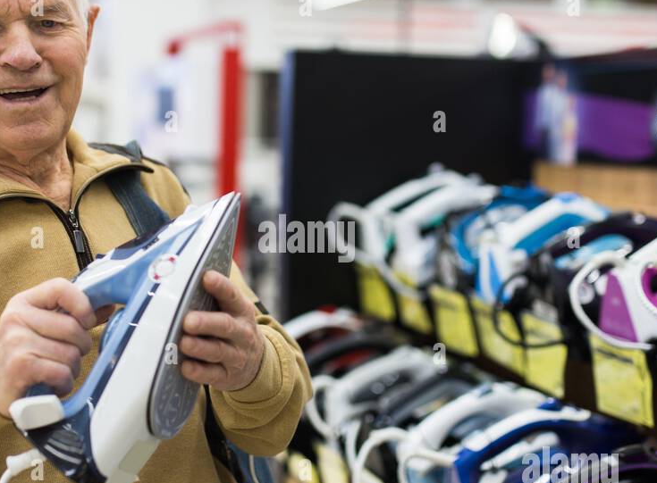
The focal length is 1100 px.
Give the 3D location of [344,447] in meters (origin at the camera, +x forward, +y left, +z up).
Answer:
(2.54, -0.04, -0.48)

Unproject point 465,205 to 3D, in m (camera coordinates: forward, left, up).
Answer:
(2.68, -0.33, 0.09)

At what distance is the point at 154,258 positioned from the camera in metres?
1.17

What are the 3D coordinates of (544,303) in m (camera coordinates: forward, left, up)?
(2.10, -0.41, -0.12)

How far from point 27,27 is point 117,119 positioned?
8989 millimetres

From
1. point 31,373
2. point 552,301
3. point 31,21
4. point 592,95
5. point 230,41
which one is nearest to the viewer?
point 31,373

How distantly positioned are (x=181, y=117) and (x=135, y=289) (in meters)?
5.23

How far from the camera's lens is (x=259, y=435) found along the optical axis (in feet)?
4.52

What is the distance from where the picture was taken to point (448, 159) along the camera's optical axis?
308 centimetres

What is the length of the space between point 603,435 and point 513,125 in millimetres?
1283

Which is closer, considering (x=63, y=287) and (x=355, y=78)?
(x=63, y=287)

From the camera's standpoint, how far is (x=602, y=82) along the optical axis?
2.75 meters

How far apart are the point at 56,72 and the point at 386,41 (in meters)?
11.1

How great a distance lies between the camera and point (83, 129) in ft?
36.3

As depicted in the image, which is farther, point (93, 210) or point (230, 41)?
point (230, 41)

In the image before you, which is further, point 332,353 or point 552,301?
point 332,353

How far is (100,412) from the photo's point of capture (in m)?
1.11

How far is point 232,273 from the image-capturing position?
144 cm

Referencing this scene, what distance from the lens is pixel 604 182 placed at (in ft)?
9.19

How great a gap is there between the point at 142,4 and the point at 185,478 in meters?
8.66

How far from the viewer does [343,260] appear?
3.06m

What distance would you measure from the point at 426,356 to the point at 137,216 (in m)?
1.43

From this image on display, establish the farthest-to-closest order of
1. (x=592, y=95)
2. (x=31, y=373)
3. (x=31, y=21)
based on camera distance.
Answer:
(x=592, y=95)
(x=31, y=21)
(x=31, y=373)
